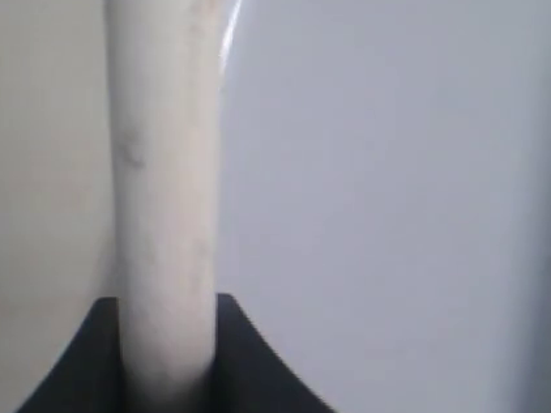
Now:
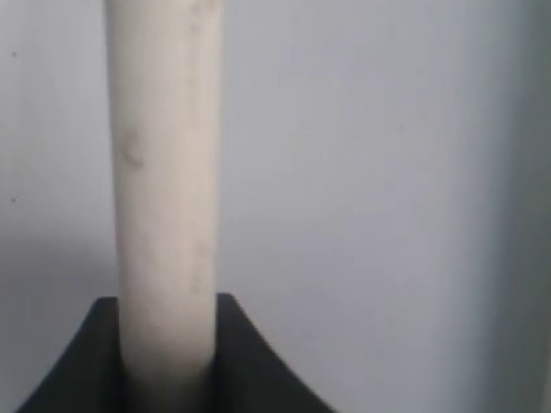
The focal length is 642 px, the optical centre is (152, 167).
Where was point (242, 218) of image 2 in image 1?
[372, 203]
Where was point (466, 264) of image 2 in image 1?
[527, 238]
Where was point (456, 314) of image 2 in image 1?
[518, 272]
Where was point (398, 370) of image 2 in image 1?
[476, 311]
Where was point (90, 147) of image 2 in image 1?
[267, 151]
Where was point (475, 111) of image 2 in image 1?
[536, 139]
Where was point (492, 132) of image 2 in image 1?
[547, 153]
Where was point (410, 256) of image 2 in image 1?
[489, 232]
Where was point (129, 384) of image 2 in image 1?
on the gripper
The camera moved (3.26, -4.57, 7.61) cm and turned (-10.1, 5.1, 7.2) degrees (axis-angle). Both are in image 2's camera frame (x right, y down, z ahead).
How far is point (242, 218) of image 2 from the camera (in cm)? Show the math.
In image 1: (372, 203)
Lens distortion: small
With the camera's turn undone = (372, 203) rotated by (10.1, -5.1, -7.2) degrees = (307, 66)
Disparity in y = 66 − 218 = -152 px
Pixels from centre = 66 − 167 = -101 px
Depth = (focal length × move down − pixels from centre × move ahead) / disparity = (642 × (-4.57) − (-101) × 7.61) / (-152) = (-2933.94 − (-768.61)) / (-152) = -2165.33 / (-152) = 14.2 cm
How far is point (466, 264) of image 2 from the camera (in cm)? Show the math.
In image 1: (527, 238)
Lens distortion: small
With the camera's turn undone = (527, 238) rotated by (10.1, -5.1, -7.2) degrees = (453, 82)
Disparity in y = 82 − 264 = -182 px
Pixels from centre = 82 − 167 = -85 px
Depth = (focal length × move down − pixels from centre × move ahead) / disparity = (642 × (-4.57) − (-85) × 7.61) / (-182) = (-2933.94 − (-646.85)) / (-182) = -2287.09 / (-182) = 12.6 cm
